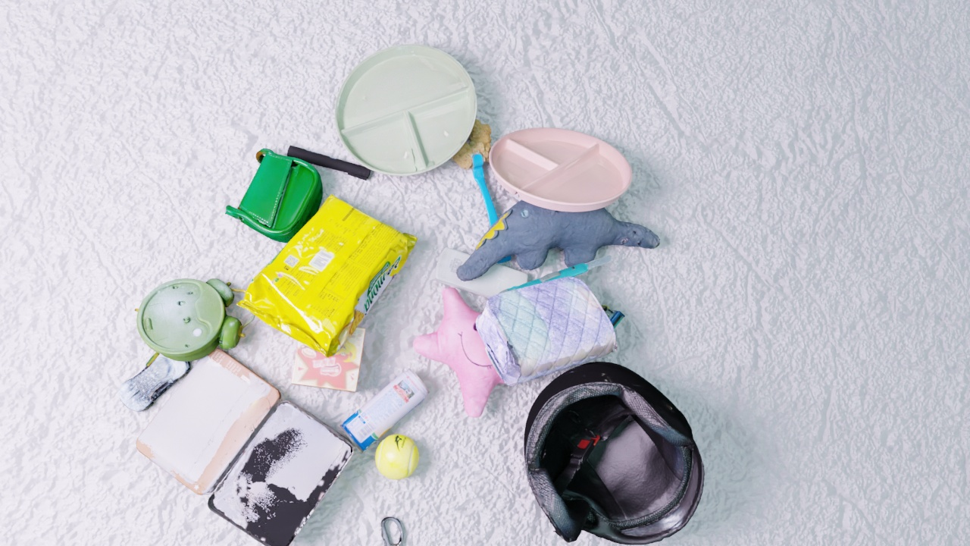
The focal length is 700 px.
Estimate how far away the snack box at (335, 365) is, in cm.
102.9
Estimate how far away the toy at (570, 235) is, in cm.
112.2
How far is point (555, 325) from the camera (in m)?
1.009
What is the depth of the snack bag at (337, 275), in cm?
101.1
